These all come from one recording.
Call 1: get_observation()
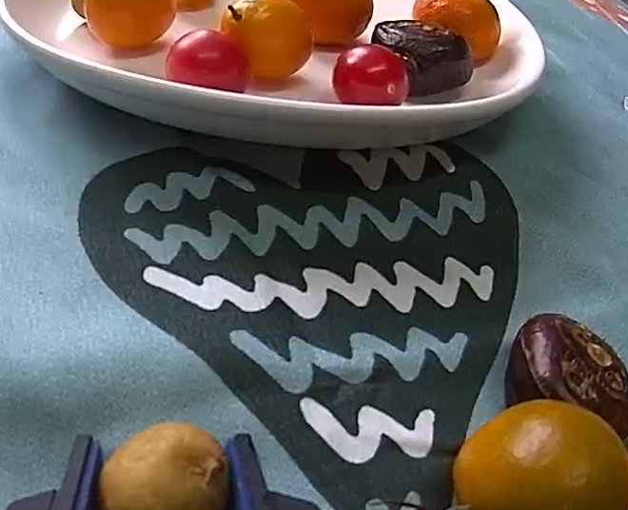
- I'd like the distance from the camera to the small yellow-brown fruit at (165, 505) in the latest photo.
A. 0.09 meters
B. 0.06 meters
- A.
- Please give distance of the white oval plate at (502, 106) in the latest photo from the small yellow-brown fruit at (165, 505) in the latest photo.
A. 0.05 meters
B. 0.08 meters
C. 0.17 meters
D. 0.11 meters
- C.
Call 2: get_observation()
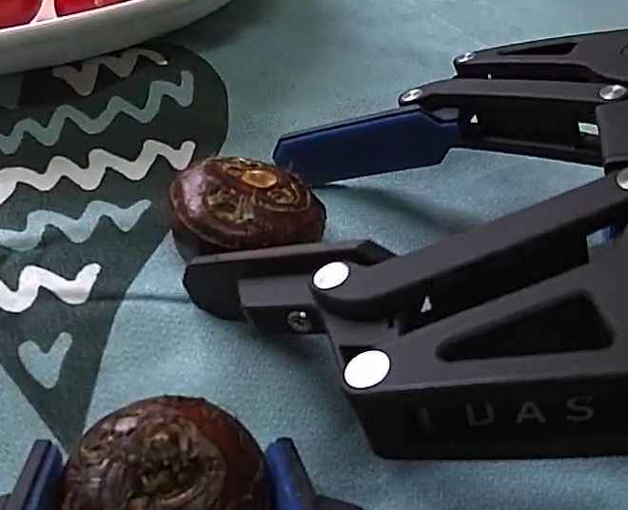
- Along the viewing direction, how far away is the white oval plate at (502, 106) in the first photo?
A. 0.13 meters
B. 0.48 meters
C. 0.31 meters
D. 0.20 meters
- D.
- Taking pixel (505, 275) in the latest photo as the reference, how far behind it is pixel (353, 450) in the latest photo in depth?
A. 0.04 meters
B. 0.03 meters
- B.
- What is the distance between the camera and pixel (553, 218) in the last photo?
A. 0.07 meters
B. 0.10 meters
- B.
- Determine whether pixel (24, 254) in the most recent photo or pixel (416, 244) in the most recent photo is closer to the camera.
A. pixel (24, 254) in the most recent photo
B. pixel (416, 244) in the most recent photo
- A.
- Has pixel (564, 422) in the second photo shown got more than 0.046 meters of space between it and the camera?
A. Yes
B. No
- A.
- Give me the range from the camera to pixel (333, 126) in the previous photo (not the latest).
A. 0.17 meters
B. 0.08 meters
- A.
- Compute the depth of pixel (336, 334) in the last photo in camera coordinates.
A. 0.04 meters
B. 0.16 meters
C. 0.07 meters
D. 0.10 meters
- D.
